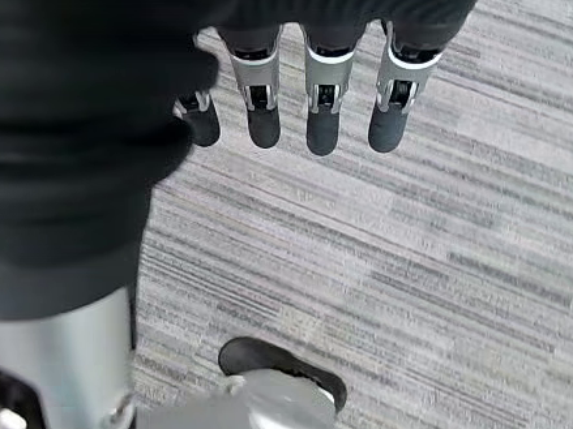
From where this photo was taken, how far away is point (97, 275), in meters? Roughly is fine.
Estimated at 0.06 m.
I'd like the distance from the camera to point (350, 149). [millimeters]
597 mm, roughly.
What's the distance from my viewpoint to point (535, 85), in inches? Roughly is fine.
The camera is 23 in from point (535, 85).
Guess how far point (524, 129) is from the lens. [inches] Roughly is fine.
23 in, roughly.
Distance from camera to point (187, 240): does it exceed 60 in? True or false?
false
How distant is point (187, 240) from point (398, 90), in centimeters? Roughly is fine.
Around 49 cm.
